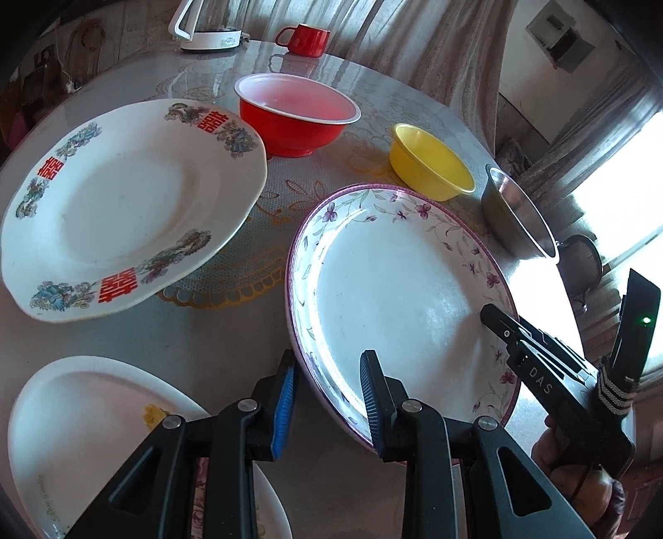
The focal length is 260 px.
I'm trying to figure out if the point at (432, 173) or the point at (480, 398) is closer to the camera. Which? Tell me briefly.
The point at (480, 398) is closest.

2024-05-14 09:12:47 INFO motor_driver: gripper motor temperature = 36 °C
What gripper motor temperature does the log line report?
The log line reports a gripper motor temperature of 36 °C.

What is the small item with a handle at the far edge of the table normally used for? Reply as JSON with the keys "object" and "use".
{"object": "mug", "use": "holding drinks"}

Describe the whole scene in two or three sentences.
Several patterned plates and some bowls are spread out on a table, with a mug near the far edge. Black gripper jaws reach in from the bottom, and a hand holds another black gripper device at the right. Curtains and a bright window are in the background.

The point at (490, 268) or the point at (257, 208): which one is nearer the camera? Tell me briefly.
Pretty sure it's the point at (257, 208).

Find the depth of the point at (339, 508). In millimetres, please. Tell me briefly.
It's about 100 millimeters away.

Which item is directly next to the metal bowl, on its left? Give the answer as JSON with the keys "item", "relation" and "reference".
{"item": "yellow bowl", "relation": "left of", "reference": "metal bowl"}

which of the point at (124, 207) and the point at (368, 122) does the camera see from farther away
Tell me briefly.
The point at (368, 122) is deeper.

